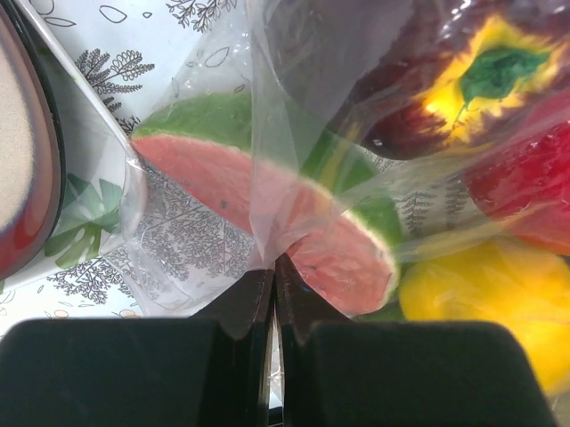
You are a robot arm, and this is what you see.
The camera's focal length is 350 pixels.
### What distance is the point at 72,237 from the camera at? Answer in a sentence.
The camera is 0.172 meters from the point at 72,237.

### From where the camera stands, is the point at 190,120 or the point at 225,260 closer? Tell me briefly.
The point at 190,120, I think.

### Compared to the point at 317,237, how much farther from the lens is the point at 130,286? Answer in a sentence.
My estimate is 0.071 meters.

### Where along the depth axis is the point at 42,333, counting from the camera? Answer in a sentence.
It's 0.033 meters away.

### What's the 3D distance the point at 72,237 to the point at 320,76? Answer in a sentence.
I get 0.140 meters.

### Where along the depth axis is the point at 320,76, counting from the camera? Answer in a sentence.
It's about 0.127 meters away.

